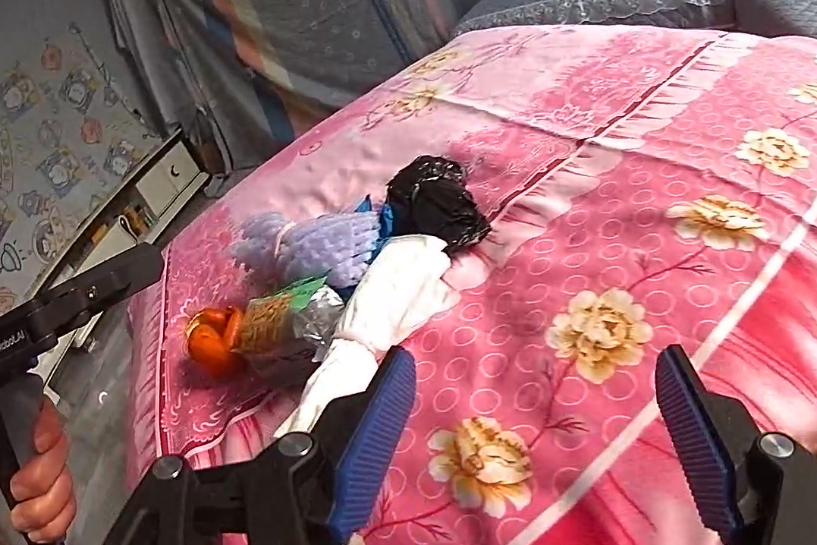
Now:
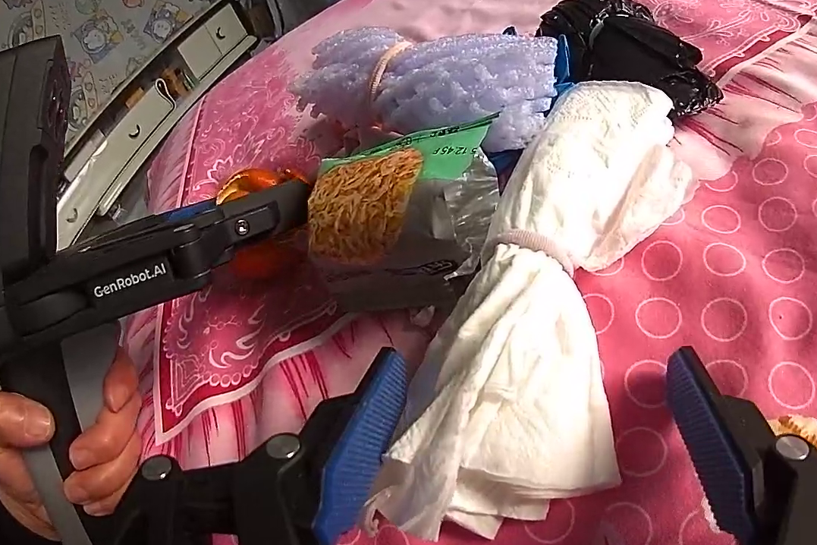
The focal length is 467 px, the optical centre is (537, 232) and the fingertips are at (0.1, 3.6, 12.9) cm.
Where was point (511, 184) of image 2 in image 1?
[347, 305]
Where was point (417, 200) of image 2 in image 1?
[287, 319]
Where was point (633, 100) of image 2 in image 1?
[416, 247]
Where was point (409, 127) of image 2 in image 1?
[294, 277]
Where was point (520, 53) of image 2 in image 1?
[348, 228]
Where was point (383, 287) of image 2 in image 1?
[287, 370]
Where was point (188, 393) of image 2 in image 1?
[180, 448]
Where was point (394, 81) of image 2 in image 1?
[285, 250]
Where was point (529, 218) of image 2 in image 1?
[349, 324]
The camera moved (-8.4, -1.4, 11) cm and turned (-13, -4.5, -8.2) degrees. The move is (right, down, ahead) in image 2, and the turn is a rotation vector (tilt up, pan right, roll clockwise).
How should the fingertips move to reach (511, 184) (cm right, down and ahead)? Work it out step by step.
In image 1: (347, 305)
Lens distortion: too large to triangulate
Estimated depth ≈ 15.1 cm
Right of the camera = (x - centre x) * depth / focal length = (511 - 537) * 15.1 / 467 = -0.8 cm
Down from the camera = (y - centre y) * depth / focal length = (184 - 232) * 15.1 / 467 = -1.6 cm
From the fingertips = (right, down, depth) - fingertips = (-0.8, -1.6, 15.1) - (0.1, 3.6, 12.9) = (-0.9, -5.2, 2.2) cm
Is that point where the fingertips would close? no
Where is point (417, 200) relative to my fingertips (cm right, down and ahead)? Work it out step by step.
In image 1: (287, 319)
Lens distortion: too large to triangulate
Estimated depth ≈ 12.0 cm
Right of the camera = (x - centre x) * depth / focal length = (417 - 537) * 12.0 / 467 = -3.1 cm
Down from the camera = (y - centre y) * depth / focal length = (200 - 232) * 12.0 / 467 = -0.8 cm
From the fingertips = (right, down, depth) - fingertips = (-3.1, -0.8, 12.0) - (0.1, 3.6, 12.9) = (-3.2, -4.4, -0.9) cm
Is that point where the fingertips would close? no
